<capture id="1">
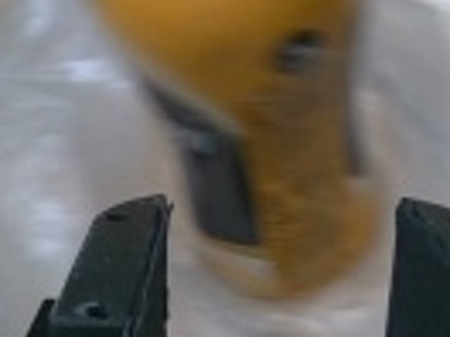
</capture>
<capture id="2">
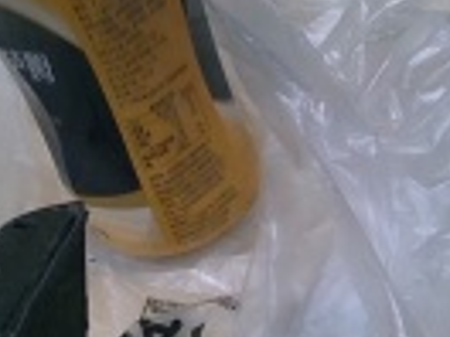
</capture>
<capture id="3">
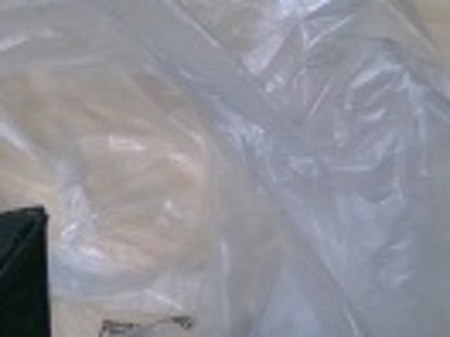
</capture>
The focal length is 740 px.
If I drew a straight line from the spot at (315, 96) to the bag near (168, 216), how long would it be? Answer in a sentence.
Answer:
The actual distance between the spot at (315, 96) and the bag near (168, 216) is close to 7.1 centimeters.
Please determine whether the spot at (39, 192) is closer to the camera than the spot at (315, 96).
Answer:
No
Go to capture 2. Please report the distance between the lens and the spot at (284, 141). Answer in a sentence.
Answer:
Looking through the camera, the spot at (284, 141) is about 22.5 centimeters away.
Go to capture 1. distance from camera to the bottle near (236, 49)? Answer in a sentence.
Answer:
Looking through the camera, the bottle near (236, 49) is about 13.7 centimeters away.
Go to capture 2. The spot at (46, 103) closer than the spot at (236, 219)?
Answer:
Yes
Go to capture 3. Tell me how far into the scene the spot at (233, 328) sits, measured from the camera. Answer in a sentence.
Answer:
The spot at (233, 328) appears at a camera distance of 20.2 centimeters.
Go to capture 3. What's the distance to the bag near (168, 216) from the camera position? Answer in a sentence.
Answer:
The distance between the lens and the bag near (168, 216) is 24.5 centimeters.
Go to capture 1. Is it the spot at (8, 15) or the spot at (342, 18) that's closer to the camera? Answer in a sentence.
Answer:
Of the spot at (8, 15) and the spot at (342, 18), the camera is closer to the spot at (342, 18).
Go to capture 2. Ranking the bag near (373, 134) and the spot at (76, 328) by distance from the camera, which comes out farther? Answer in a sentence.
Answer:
Out of the bag near (373, 134) and the spot at (76, 328), the one further from the camera is the bag near (373, 134).
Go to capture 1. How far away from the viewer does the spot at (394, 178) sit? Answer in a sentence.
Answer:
The spot at (394, 178) has a depth from the camera of 23.1 centimeters.
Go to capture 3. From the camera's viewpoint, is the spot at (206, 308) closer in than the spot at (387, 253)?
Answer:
No
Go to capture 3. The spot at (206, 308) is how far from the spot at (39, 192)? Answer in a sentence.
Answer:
The real-world distance between the spot at (39, 192) and the spot at (206, 308) is approximately 8.2 centimeters.
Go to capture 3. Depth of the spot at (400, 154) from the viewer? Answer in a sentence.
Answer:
The spot at (400, 154) is at a depth of 17.8 centimeters.
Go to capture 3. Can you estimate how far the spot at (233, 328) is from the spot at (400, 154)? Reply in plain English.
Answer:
Straight-line distance, the spot at (400, 154) to the spot at (233, 328): 6.6 centimeters.
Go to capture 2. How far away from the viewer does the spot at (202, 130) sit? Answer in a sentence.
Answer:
The camera is separated from the spot at (202, 130) by 19.8 centimeters.
